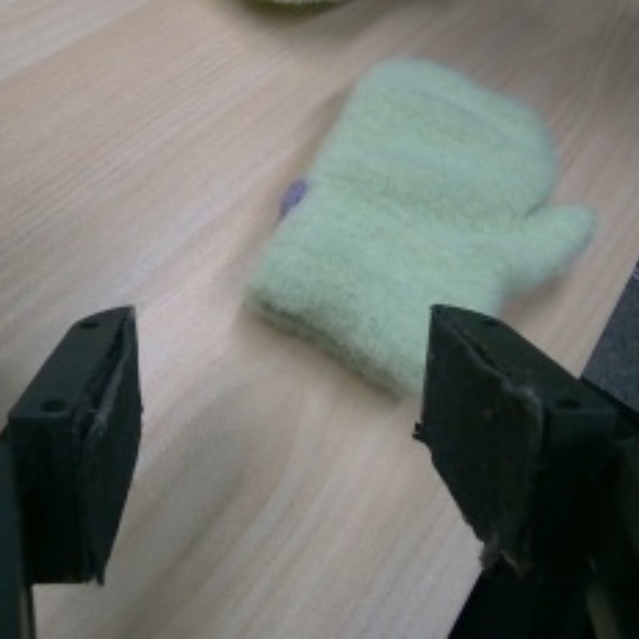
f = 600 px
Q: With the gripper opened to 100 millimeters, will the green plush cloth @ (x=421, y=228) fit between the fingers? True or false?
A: true
